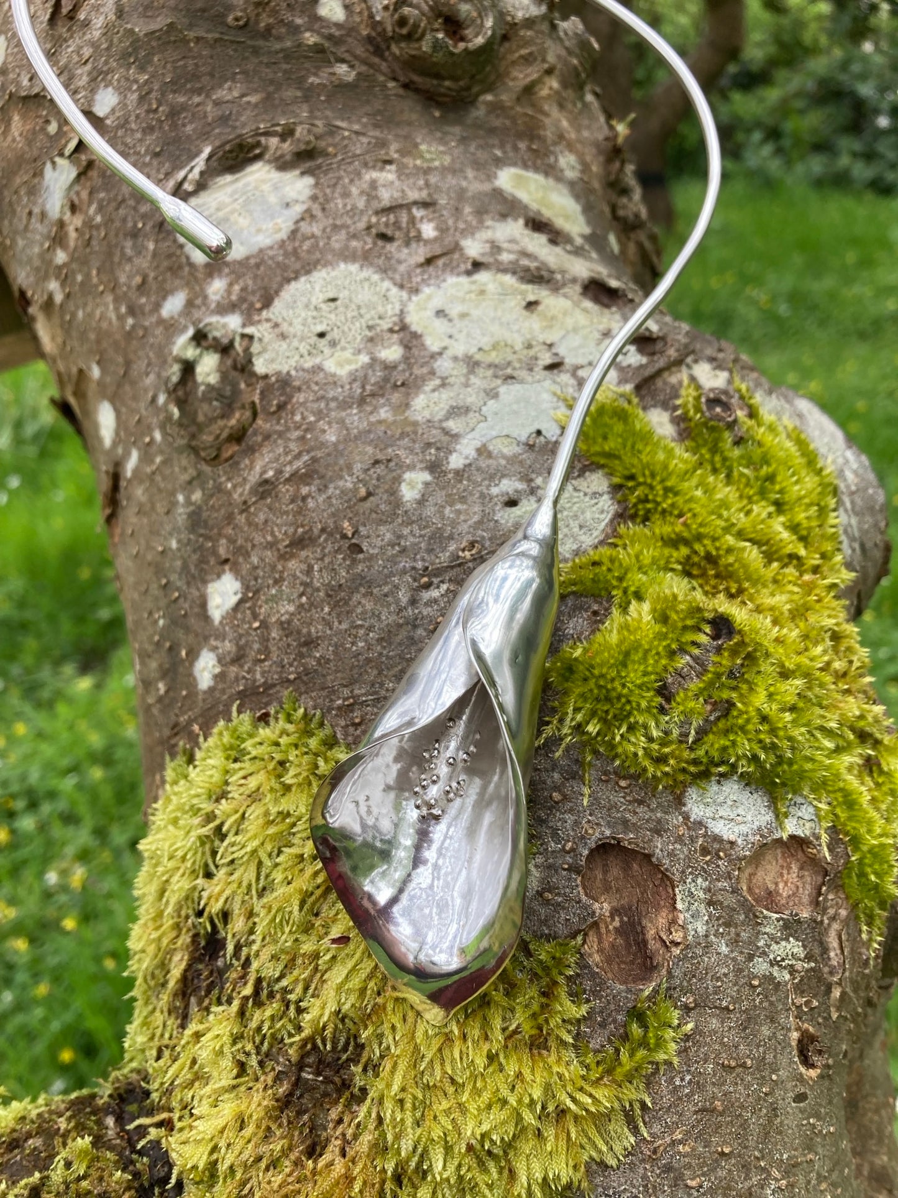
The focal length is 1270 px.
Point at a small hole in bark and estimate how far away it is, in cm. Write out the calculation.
Location: (630, 916)
Opposite edges: (614, 842), (644, 985)
Size in pixels = √((644 − 614)² + (985 − 842)²) = 146 px
Actual size ≈ 2.5 cm
Depth = focal length × actual size / size in pixels = 1270 × 2.5 / 146 = 21.7 cm
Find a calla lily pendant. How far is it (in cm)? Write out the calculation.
Location: (448, 785)
Opposite edges: (401, 986), (545, 505)
Size in pixels = √((545 − 401)² + (986 − 505)²) = 502 px
Actual size ≈ 8.6 cm
Depth = focal length × actual size / size in pixels = 1270 × 8.6 / 502 = 21.8 cm
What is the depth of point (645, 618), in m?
0.229
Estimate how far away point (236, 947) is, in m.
0.230
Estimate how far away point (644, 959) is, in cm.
21.4
